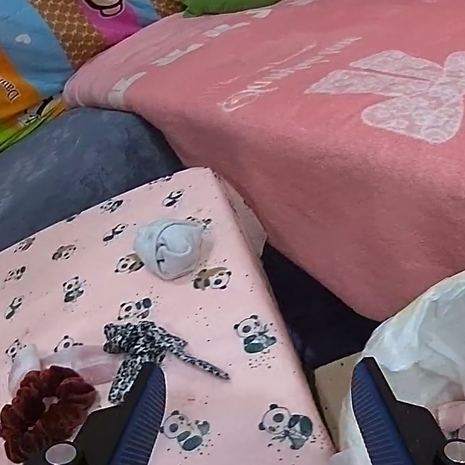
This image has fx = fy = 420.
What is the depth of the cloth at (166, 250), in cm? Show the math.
True size ≈ 5.3 cm
Edges: (163, 278), (171, 219)
Size in the image = √((171 - 163)² + (278 - 219)²) = 60 px
Depth = focal length · true size / size in the image = 420 · 5.3 / 60 = 37.1 cm
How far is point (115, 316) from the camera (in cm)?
36.8
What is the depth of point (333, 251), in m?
0.509
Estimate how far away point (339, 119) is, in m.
0.420
